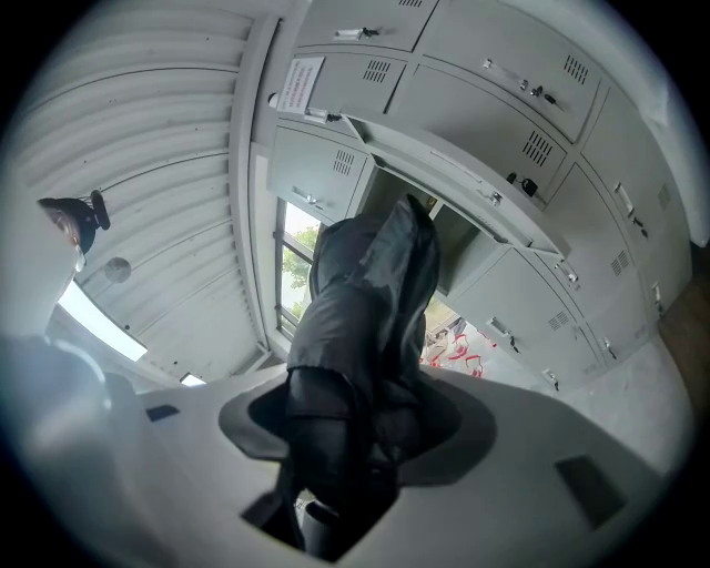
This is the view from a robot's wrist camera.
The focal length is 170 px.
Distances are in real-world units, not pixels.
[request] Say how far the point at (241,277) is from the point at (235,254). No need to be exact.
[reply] Around 0.5 metres, point to point.
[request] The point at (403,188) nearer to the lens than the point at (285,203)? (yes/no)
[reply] Yes.
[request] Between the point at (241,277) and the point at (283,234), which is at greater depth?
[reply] I think the point at (241,277).
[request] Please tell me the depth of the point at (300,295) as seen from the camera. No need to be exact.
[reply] 2.6 metres.
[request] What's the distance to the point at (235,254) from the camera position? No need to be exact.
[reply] That's 1.9 metres.
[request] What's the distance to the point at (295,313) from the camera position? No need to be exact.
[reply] It's 3.0 metres away.
